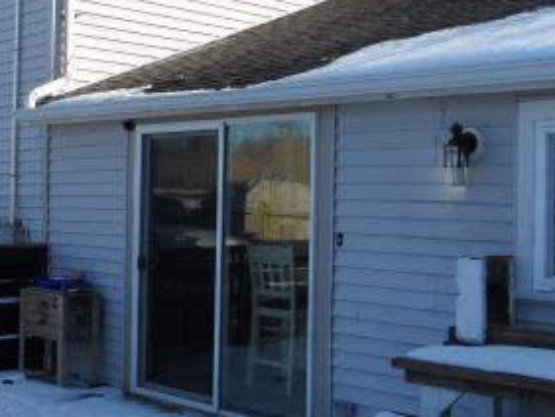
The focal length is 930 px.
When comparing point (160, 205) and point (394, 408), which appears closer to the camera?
point (394, 408)

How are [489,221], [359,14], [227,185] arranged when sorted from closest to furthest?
[489,221], [227,185], [359,14]

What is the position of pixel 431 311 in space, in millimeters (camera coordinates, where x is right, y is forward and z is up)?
(904, 5565, -608)

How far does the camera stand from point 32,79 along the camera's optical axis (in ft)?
28.1

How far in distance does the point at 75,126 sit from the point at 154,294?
5.82 feet

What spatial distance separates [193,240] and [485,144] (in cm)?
247

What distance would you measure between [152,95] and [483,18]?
93.4 inches

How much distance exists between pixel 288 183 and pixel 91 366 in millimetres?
2563

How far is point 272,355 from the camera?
6445mm

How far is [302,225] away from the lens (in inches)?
246

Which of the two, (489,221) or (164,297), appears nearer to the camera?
(489,221)

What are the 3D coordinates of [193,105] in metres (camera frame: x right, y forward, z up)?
(-0.57, 6.32, 0.71)

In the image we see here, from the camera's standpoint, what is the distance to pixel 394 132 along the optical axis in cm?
576

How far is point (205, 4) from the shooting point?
9.56 m

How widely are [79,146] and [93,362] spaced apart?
188 centimetres

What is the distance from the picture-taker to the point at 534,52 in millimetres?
4752

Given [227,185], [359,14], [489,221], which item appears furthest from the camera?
[359,14]

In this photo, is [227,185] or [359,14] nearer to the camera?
[227,185]

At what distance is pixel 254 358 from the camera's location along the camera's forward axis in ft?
21.5

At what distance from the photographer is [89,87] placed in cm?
822

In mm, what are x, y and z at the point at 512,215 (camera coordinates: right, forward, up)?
(1282, 5204, -37)

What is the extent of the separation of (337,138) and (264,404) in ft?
6.32

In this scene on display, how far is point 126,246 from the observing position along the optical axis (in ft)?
24.5
